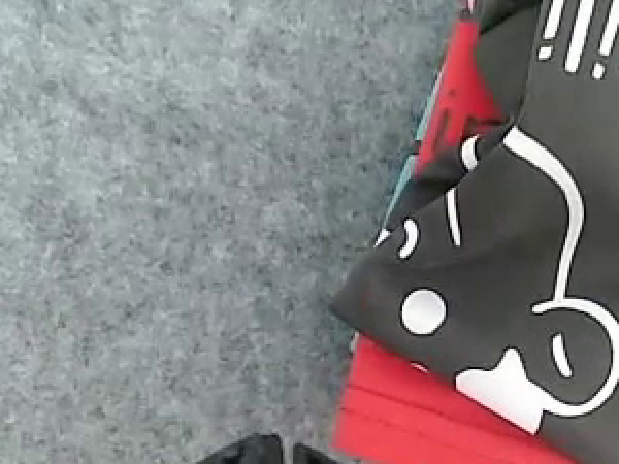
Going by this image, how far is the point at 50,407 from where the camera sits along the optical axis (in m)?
0.241

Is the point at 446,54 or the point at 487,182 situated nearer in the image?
the point at 487,182

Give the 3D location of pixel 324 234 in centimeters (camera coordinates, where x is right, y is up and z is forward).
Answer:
(0.4, -0.1, 25.7)

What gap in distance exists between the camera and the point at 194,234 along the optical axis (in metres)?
0.250

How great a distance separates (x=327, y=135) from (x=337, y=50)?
2.3 cm

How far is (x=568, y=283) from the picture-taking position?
0.217m

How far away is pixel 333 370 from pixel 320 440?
0.020 m

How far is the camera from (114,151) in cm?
24.7

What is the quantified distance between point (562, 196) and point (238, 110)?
0.308ft

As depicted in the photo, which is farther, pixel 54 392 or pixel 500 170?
pixel 54 392

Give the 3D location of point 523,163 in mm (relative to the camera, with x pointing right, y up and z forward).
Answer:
(45, 14, 194)

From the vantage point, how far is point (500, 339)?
21.4cm

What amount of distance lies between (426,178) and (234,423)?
85mm

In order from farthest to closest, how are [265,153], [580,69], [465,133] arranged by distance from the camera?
[265,153] > [465,133] > [580,69]

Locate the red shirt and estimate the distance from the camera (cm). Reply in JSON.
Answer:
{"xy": [492, 446], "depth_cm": 21.9}

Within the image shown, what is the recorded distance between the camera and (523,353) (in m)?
0.213

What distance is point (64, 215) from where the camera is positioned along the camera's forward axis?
244 mm

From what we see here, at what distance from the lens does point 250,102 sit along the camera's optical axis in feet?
0.835
